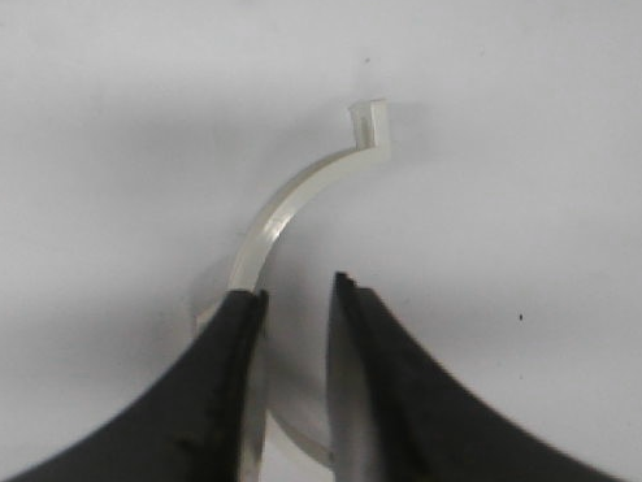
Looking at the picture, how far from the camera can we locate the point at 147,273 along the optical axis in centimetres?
21.2

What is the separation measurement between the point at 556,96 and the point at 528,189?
0.04 metres

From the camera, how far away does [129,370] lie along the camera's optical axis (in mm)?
214

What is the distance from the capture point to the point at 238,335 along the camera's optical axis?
105mm

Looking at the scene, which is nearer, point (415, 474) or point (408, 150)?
point (415, 474)

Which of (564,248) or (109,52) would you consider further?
(564,248)

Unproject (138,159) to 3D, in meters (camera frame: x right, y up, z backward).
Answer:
(-0.060, 0.027, -0.206)

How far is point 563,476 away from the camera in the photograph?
0.221ft

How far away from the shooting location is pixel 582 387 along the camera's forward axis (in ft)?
0.84

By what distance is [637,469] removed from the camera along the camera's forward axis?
264 millimetres

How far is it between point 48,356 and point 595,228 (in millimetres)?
202

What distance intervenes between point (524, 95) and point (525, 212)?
0.04 meters

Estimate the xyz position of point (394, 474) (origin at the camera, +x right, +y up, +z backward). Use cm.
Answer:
(0.8, -2.6, -7.5)

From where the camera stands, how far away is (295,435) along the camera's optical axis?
0.745 ft

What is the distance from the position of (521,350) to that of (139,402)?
0.641 ft

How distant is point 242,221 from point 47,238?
0.06m

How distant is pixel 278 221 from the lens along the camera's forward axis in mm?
205

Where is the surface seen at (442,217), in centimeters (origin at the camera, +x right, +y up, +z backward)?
(4.4, 0.9, -23.5)

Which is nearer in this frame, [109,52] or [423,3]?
[109,52]

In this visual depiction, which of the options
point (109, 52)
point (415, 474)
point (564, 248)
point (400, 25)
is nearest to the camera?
point (415, 474)

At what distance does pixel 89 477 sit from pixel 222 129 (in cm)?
16.1

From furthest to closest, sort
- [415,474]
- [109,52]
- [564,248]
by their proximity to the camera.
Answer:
[564,248], [109,52], [415,474]

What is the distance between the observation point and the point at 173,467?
6.5 centimetres
